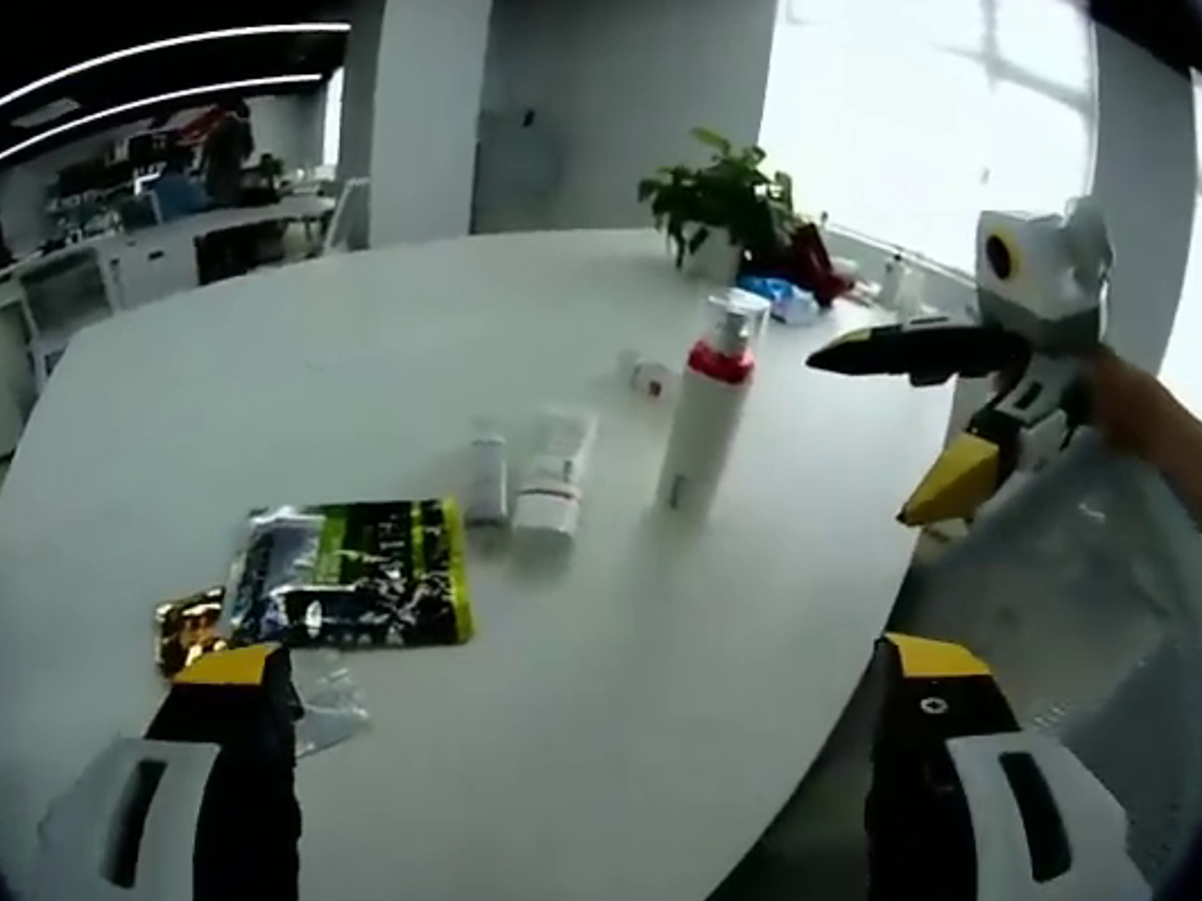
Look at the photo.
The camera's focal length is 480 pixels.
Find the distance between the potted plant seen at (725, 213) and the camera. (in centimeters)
Around 92.8 centimeters.
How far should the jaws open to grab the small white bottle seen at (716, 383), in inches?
Around 1.6 inches.
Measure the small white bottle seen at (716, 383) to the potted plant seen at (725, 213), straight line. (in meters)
Around 0.812 meters.
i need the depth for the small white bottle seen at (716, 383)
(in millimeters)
Around 280 millimeters.
